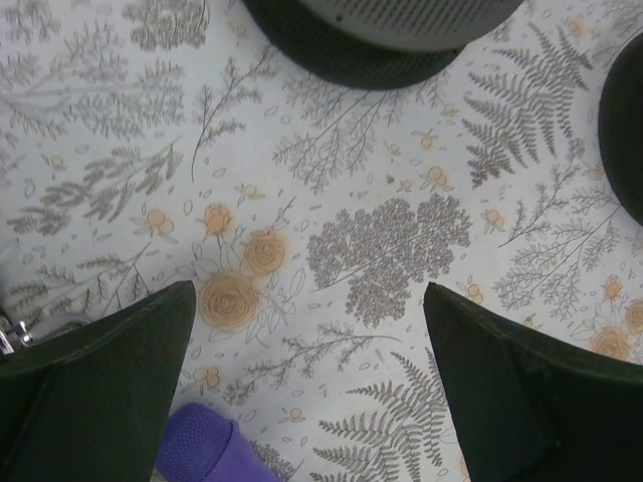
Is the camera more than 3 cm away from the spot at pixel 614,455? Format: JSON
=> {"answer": true}
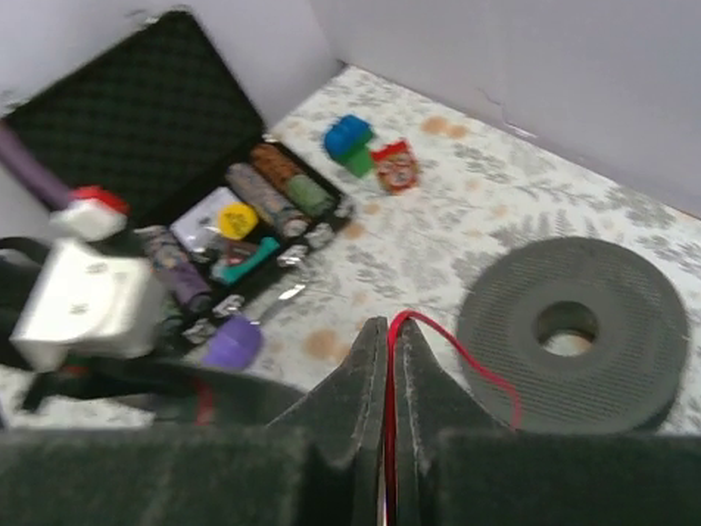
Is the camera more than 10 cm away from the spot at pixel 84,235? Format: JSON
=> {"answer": true}
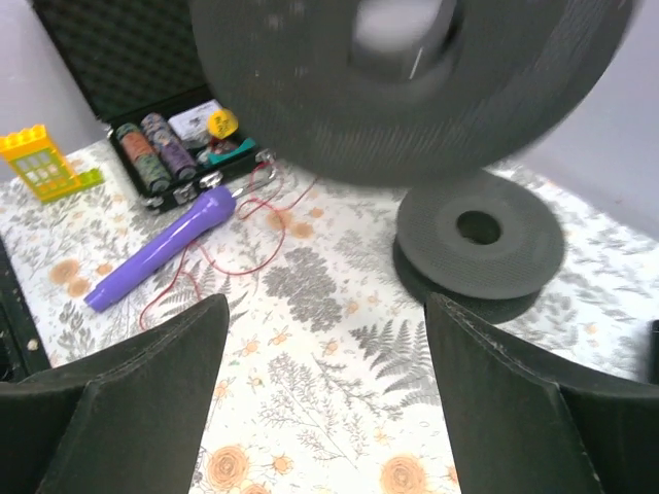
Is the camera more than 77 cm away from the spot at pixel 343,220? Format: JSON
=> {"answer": false}
